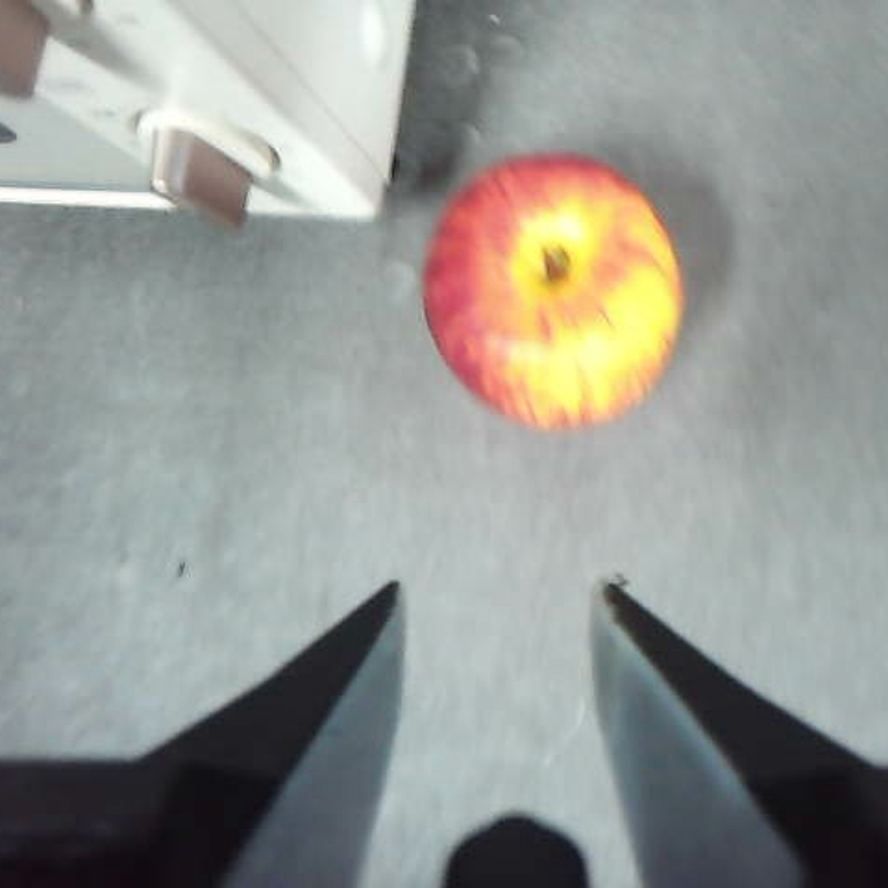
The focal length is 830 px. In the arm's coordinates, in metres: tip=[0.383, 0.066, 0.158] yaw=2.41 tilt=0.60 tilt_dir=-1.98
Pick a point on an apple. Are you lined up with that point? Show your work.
Apple: at (554, 295)
Spot straight below the gripper: (594, 604)
Gap right in the picture ≈ -0.003 m
Gap up in the picture ≈ 0.082 m
Picture right, in the arm's axes = (cos(yaw), sin(yaw)) = (cos(2.41), sin(2.41)) = (-0.744, 0.668)
Picture up, in the arm's axes = (-sin(yaw), cos(yaw)) = (-0.668, -0.744)
Move = gap right × picture right + gap up × picture up = -0.003 × (-0.744, 0.668) + 0.082 × (-0.668, -0.744) = (-0.053, -0.063) m
Target = tip + move = (0.383, 0.066) + (-0.053, -0.063) = (0.330, 0.003) m
Length of the move = √((-0.053)² + (-0.063)²) = 0.082 m
Lined up (within 0.02 m)? 0.082 ≥ 0.02, so no
